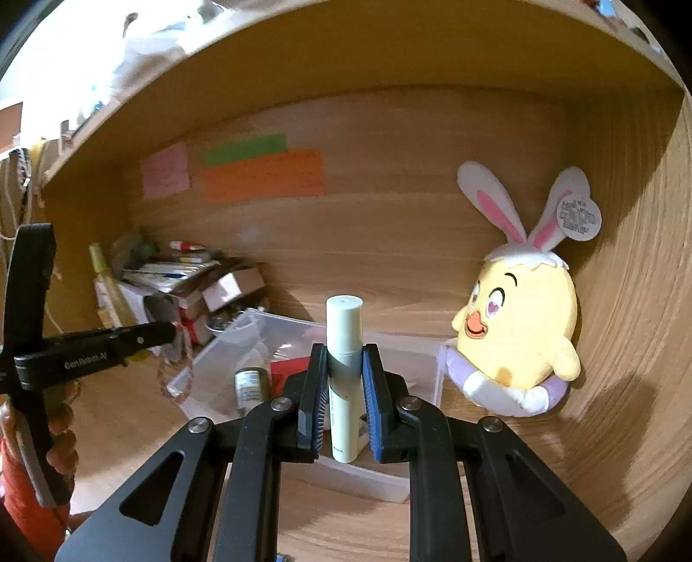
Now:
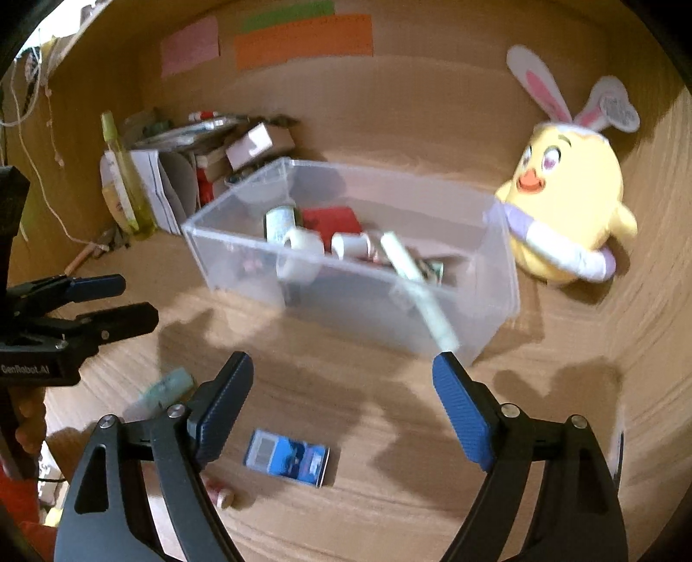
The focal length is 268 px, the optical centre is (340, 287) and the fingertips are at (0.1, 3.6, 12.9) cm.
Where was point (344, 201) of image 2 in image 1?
[307, 352]
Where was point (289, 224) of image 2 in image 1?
[255, 387]
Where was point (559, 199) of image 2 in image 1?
[501, 344]
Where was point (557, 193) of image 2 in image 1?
[499, 338]
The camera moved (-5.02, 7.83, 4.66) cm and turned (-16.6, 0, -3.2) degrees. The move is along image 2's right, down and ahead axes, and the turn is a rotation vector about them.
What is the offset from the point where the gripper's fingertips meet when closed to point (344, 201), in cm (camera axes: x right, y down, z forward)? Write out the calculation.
Match in image 1: (307, 352)
Lens distortion: small
Without the rotation = (307, 352) rotated by (16.6, 0, 3.2) degrees = (307, 271)
Disparity in y = 271 − 201 = 70 px
Pixels from centre = 271 − 287 = -16 px
Depth = (focal length × move down − pixels from centre × move ahead) / disparity = (268 × 7.83 − (-16) × 4.66) / 70 = (2098.44 − (-74.56)) / 70 = 2173 / 70 = 31.0 cm
Right of the camera ≈ 0.4 cm
Down from the camera ≈ -10.2 cm
From the fingertips = (right, down, depth) − fingertips = (0.4, -10.2, 31.0) − (0.1, 3.6, 12.9) = (0.3, -13.8, 18.1) cm
Would the fingertips close on that exact spot? no
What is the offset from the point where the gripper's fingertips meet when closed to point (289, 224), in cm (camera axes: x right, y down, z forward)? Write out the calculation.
Match in image 1: (255, 387)
Lens distortion: too large to triangulate
Depth ≈ 23.5 cm
Right of the camera = (x − centre x) × depth / focal length = (289 − 340) × 23.5 / 268 = -4.5 cm
Down from the camera = (y − centre y) × depth / focal length = (224 − 287) × 23.5 / 268 = -5.5 cm
From the fingertips = (right, down, depth) − fingertips = (-4.5, -5.5, 23.5) − (0.1, 3.6, 12.9) = (-4.6, -9.1, 10.6) cm
Would the fingertips close on that exact spot? no
